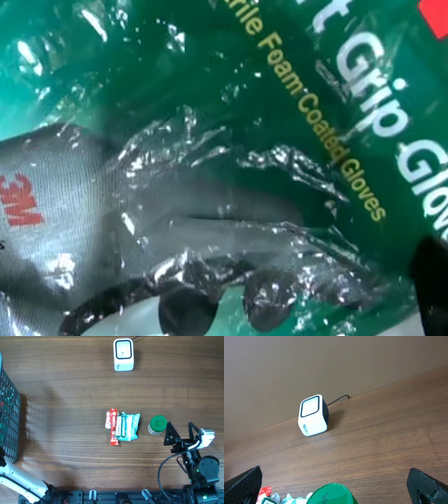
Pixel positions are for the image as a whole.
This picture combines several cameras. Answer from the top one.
How much more forward travel do the fingers need to be level with the green glove pack near (218, 49)? [millimetres] A rough figure will do. Tell me briefly. 8 mm ahead.
sideways and vertical correction to aim the gripper at the green glove pack near (218, 49)? [millimetres] A rough figure will do. Tell me briefly. Jog 3 mm right and 48 mm up.
